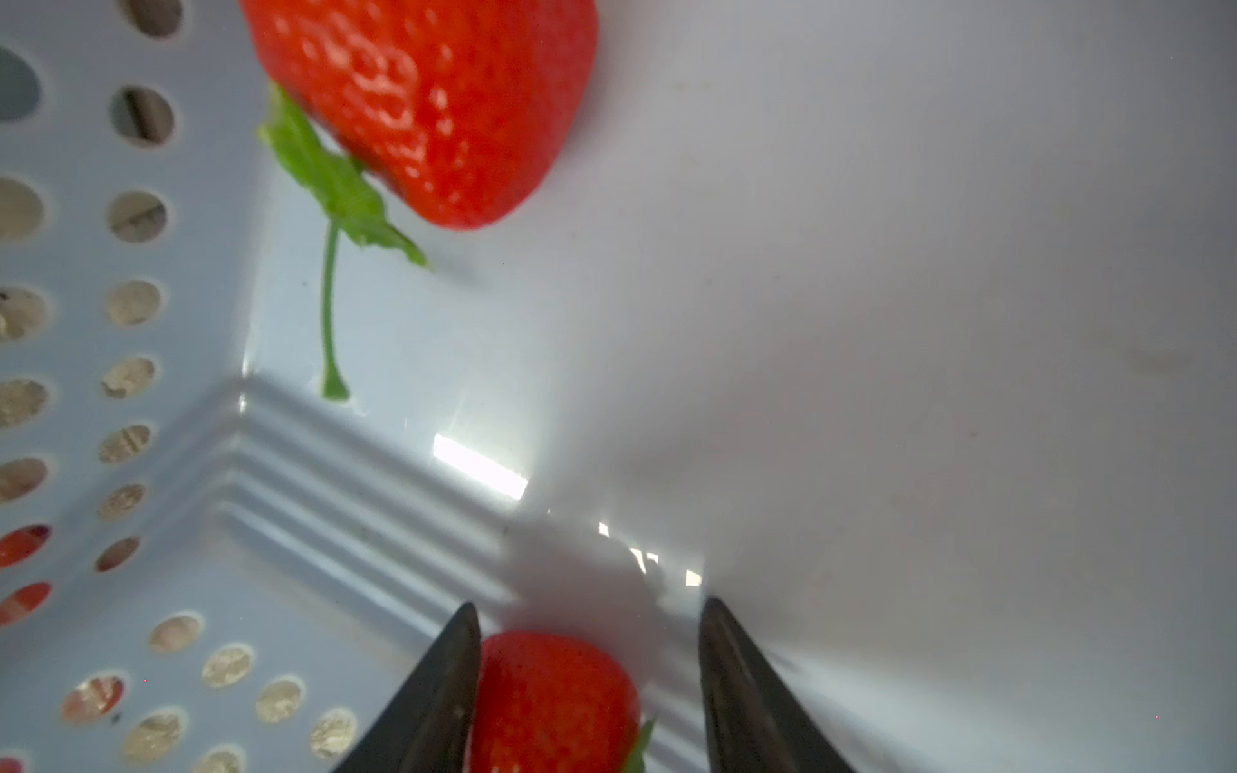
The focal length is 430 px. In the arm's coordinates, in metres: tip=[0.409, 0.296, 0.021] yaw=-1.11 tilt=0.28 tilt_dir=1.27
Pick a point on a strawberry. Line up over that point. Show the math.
Strawberry: pixel (553, 697)
Spot straight below the gripper: (602, 605)
Error right in the image ≈ -0.007 m
Error up in the image ≈ -0.008 m
Image right, in the arm's axes = (cos(yaw), sin(yaw)) = (cos(-1.11), sin(-1.11)) = (0.445, -0.896)
Image up, in the arm's axes = (-sin(yaw), cos(yaw)) = (0.896, 0.445)
Move = error right * image right + error up * image up = -0.007 * (0.445, -0.896) + (-0.008) * (0.896, 0.445) = (-0.010, 0.003) m
New position = tip + move = (0.409, 0.296) + (-0.010, 0.003) = (0.399, 0.299) m
Length of the move = sqrt((-0.010)^2 + 0.003^2) = 0.010 m
Lined up to begin with (within 0.02 m)? 0.010 < 0.02, so yes
